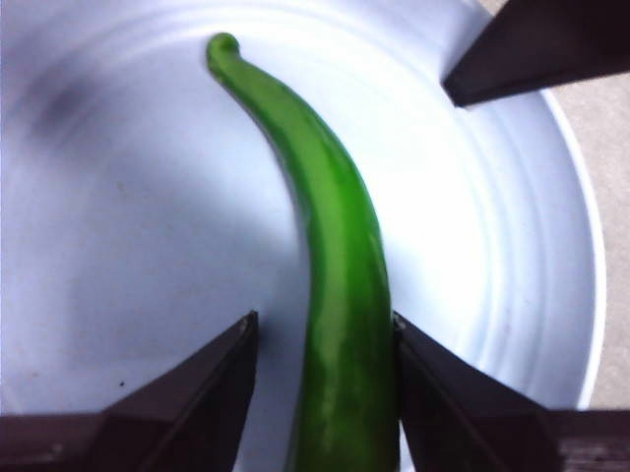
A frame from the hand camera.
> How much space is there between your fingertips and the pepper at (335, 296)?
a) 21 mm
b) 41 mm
a) 21 mm
